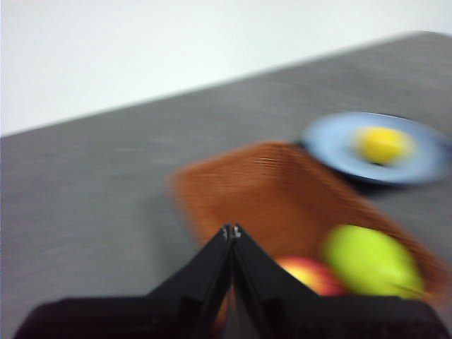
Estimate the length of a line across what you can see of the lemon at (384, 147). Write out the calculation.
Actual size ≈ 6.0 cm
Edge pixels: (384, 127), (384, 164)
Size in the image = 164 − 127 = 37 px
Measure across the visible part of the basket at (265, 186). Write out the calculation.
Actual size ≈ 29.4 cm
Edge pixels: (175, 175), (411, 236)
Size in the image = √((411 − 175)² + (236 − 175)²) = 244 px
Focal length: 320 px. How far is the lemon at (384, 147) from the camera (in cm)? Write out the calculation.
Depth = focal length × actual size ÷ size in the image = 320 × 6.0 ÷ 37 = 51.9 cm
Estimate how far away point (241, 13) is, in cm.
75.9
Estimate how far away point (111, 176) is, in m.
0.563
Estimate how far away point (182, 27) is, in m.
0.723
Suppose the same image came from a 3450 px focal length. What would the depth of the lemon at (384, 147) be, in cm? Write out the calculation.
Depth = focal length × actual size ÷ size in the image = 3450 × 6.0 ÷ 37 = 559.5 cm
